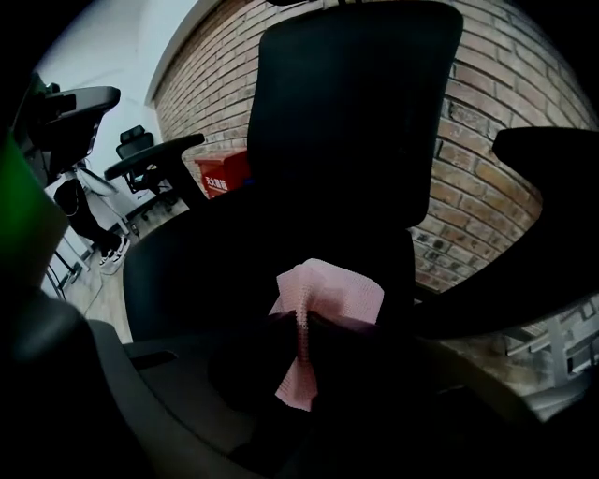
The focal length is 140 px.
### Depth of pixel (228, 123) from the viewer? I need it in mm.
576

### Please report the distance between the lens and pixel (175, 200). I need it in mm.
1539

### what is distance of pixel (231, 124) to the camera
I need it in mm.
574

